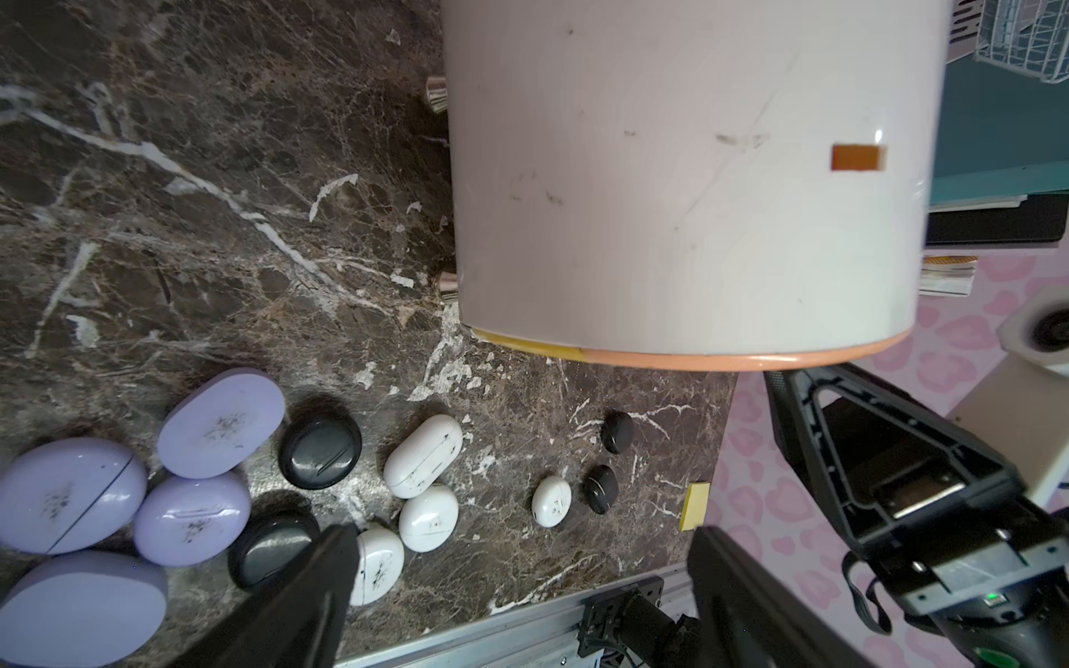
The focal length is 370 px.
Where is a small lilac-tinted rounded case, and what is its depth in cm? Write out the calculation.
Location: (191, 518)
Endpoints: (188, 478), (195, 563)
Apparent size = sqrt((195 - 188)^2 + (563 - 478)^2) = 85 px
Actual size ≈ 4.6 cm
Distance from the camera = focal length * actual size / apparent size = 370 * 4.6 / 85 = 20.0 cm
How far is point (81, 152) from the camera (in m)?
0.172
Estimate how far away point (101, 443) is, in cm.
17.9
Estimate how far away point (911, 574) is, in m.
0.155
